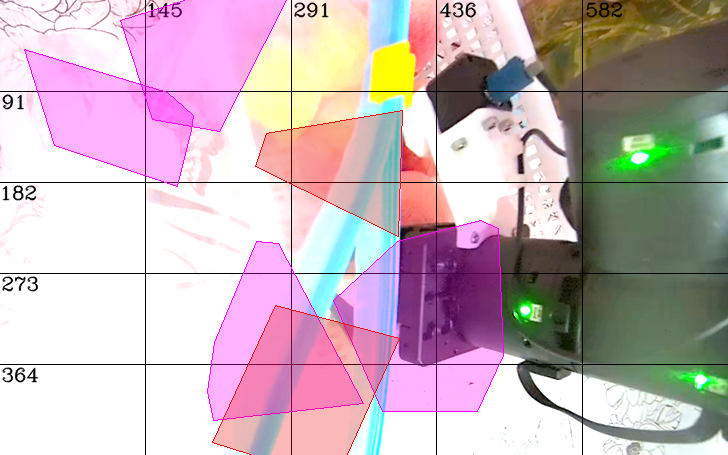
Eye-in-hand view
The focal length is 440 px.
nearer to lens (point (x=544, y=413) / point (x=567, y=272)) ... point (x=567, y=272)
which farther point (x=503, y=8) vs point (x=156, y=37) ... point (x=503, y=8)
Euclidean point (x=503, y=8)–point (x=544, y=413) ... 34.5 centimetres
